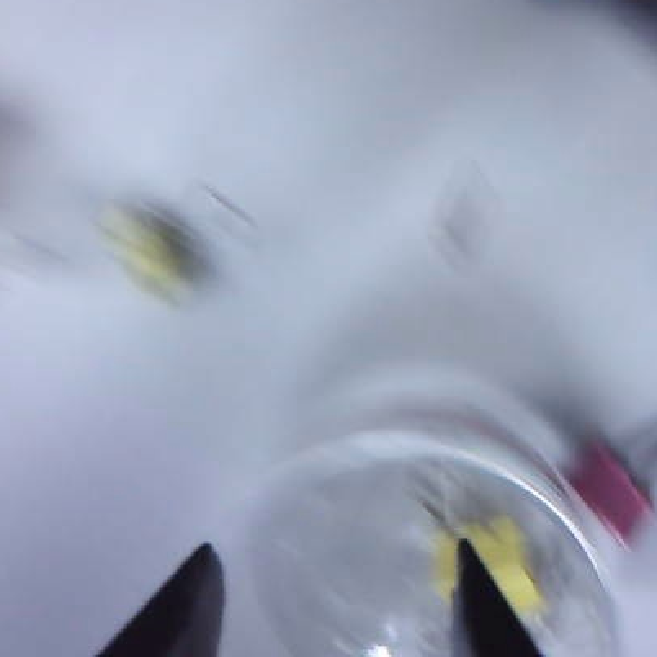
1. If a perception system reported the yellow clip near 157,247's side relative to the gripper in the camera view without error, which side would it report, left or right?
left
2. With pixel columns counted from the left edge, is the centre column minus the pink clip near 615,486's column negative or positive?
negative
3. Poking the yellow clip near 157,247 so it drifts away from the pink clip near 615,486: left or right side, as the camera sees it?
right
